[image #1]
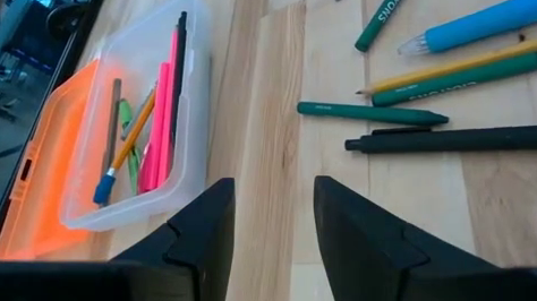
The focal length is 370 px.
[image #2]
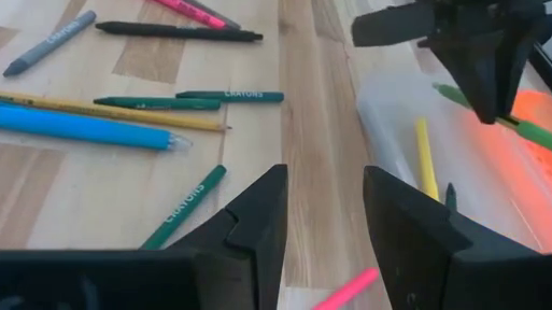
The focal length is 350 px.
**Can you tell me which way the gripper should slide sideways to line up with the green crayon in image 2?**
left

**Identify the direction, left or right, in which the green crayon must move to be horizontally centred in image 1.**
left

